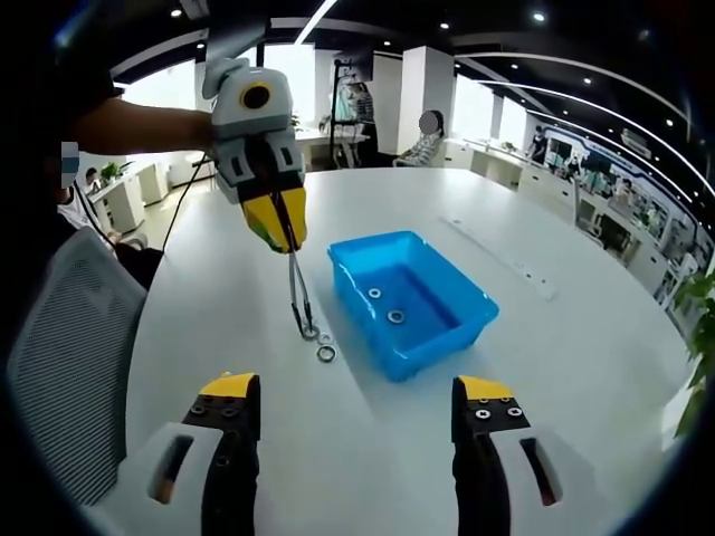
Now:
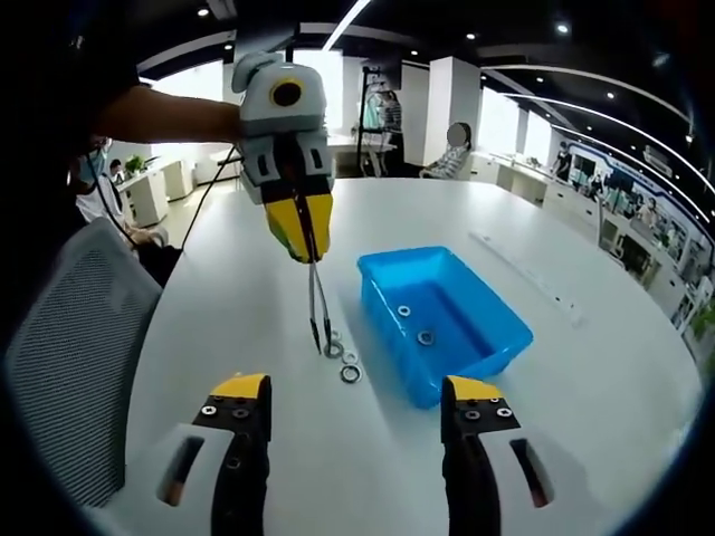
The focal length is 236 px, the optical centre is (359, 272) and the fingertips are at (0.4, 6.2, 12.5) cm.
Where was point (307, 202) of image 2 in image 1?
[283, 197]
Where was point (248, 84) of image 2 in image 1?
[219, 90]
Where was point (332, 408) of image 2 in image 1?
[312, 386]
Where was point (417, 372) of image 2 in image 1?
[388, 348]
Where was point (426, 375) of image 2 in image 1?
[397, 350]
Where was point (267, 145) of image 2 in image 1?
[239, 147]
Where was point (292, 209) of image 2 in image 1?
[268, 204]
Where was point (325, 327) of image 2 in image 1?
[305, 310]
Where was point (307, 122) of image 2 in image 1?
[276, 122]
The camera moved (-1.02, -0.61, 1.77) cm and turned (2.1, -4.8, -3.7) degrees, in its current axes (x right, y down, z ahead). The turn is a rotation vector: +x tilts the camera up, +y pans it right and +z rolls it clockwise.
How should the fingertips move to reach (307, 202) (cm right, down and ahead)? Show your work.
Match in image 1: (283, 197)
Lens distortion: small
Without the rotation = (283, 197) rotated by (-2.1, 4.8, 3.7) degrees = (310, 204)
Parallax in x = 310 - 307 = 3 px, too small to triangulate
Depth ~ 16.0 cm
Right of the camera ~ -3.7 cm
Down from the camera ~ -5.0 cm
Offset = (right, down, depth) - fingertips = (-3.7, -5.0, 16.0) - (0.4, 6.2, 12.5) = (-4.1, -11.2, 3.5) cm
If I closed now, would that point be between the fingertips? no
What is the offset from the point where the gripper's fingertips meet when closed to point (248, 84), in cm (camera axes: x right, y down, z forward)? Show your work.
Match in image 1: (219, 90)
Lens distortion: too large to triangulate
Depth ~ 13.5 cm
Right of the camera ~ -9.4 cm
Down from the camera ~ -16.0 cm
Offset = (right, down, depth) - fingertips = (-9.4, -16.0, 13.5) - (0.4, 6.2, 12.5) = (-9.8, -22.2, 1.0) cm
If I closed now, would that point be between the fingertips? no
